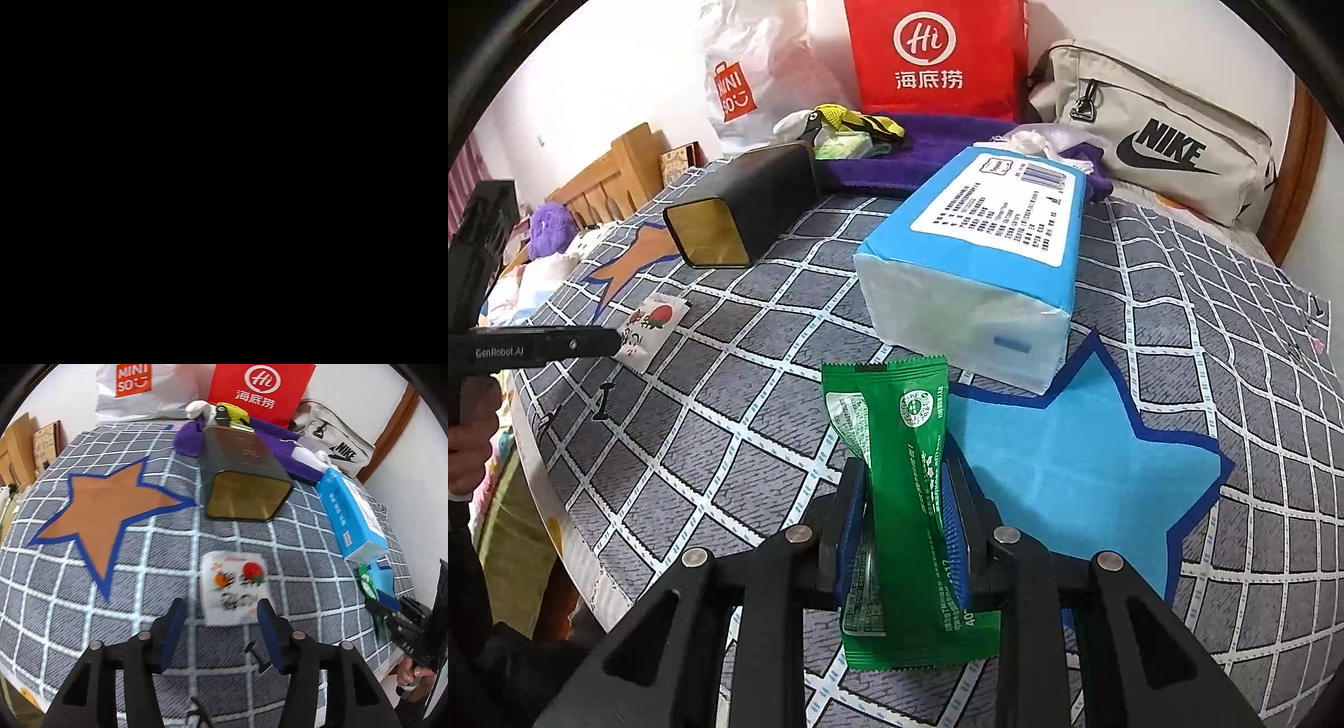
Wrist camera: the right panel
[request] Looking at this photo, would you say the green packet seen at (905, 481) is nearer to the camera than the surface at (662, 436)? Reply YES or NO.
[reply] YES.
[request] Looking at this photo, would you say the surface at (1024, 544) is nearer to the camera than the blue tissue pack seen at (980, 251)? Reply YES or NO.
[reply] YES.
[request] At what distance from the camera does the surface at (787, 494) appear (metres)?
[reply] Roughly 0.131 m from the viewpoint.
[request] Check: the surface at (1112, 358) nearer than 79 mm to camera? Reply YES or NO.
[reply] NO.
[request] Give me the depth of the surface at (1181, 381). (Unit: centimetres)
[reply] The camera is 13.6 cm from the surface at (1181, 381).
